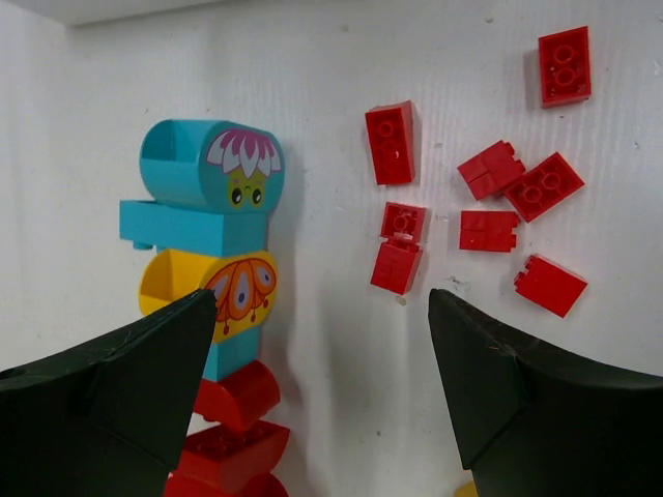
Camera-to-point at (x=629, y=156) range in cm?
14.8

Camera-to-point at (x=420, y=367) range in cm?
19.1

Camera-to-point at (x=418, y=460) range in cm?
19.7

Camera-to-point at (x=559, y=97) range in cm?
14.6

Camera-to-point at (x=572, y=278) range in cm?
14.7

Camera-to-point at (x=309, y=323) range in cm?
21.3

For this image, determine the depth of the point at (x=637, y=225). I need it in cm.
14.9

